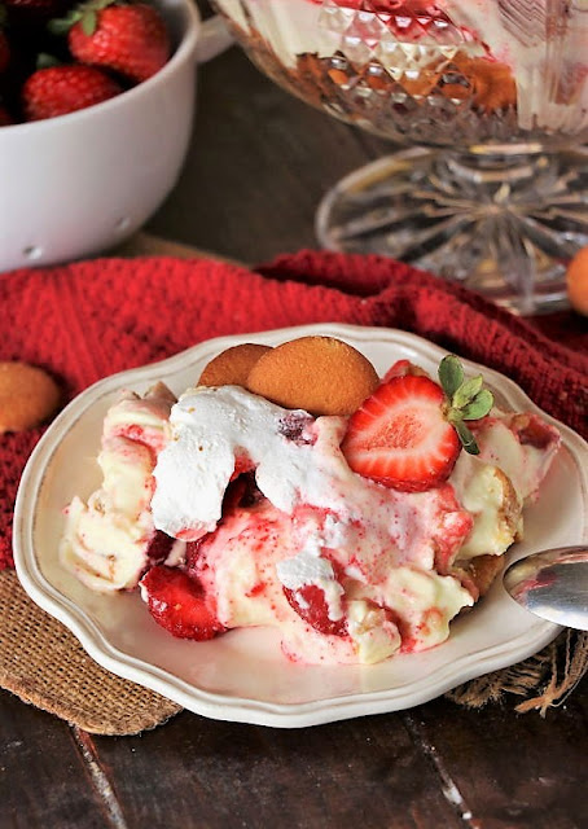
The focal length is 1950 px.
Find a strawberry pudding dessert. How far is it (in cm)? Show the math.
Location: (308, 500)
Edges: (67, 516), (542, 481)
Span in pixels = sqrt((542 - 67)**2 + (516 - 481)**2) = 476 px
Physical span ~ 14.0 cm
Depth = focal length * physical span / span in pixels = 1950 * 14.0 / 476 = 57.4 cm
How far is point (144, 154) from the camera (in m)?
0.74
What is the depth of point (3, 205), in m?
0.71
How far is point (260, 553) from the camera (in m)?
0.57
